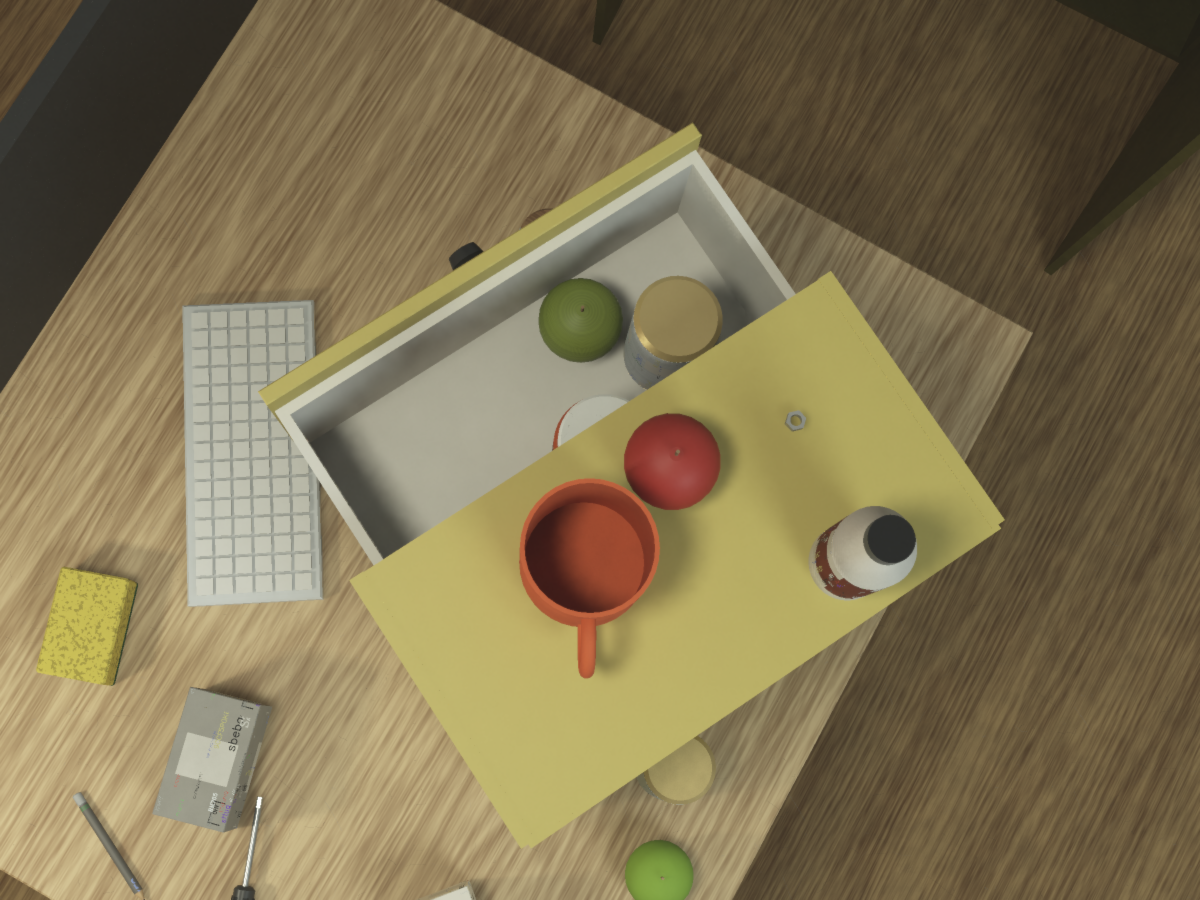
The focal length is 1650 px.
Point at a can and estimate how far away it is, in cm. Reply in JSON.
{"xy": [670, 328], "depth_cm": 121.2}
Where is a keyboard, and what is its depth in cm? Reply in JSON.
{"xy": [247, 458], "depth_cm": 162.6}
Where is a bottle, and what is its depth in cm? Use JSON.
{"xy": [863, 553], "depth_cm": 103.1}
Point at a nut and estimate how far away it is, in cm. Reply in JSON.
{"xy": [799, 416], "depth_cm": 116.4}
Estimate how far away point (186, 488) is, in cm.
161.9
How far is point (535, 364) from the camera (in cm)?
132.7
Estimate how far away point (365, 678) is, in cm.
161.0
